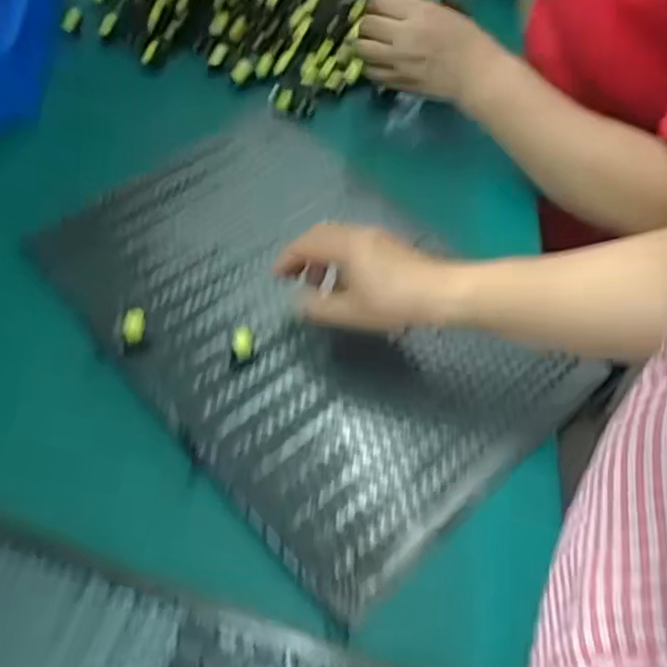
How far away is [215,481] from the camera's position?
43.7cm

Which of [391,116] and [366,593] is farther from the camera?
[391,116]

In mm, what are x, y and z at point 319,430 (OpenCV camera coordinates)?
(-10, 69, 463)

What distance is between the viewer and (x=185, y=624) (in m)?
0.37

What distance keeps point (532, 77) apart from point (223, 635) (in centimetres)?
47.3

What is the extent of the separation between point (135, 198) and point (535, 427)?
39.4 centimetres

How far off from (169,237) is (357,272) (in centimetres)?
21.3

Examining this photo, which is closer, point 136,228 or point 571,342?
point 571,342

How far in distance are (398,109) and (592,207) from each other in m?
0.23

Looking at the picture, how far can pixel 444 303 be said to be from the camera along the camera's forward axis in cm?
41.3

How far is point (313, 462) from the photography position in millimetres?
451

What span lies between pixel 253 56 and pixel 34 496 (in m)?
0.48

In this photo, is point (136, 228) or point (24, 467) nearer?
point (24, 467)

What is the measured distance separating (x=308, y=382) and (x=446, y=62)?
0.30 meters

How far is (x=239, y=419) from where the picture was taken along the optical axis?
467 millimetres

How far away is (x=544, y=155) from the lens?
1.793ft

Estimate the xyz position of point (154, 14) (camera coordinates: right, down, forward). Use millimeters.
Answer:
(-189, -337, 682)

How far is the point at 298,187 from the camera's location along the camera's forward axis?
1.979ft

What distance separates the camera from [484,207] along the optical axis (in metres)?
0.58

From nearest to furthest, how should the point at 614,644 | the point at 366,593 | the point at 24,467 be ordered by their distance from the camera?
the point at 614,644 → the point at 366,593 → the point at 24,467

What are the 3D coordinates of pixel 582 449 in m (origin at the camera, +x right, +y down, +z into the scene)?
(0.175, 0.082, 0.456)

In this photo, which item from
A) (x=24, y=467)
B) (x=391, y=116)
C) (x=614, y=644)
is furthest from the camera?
(x=391, y=116)

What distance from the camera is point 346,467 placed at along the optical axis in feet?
1.46
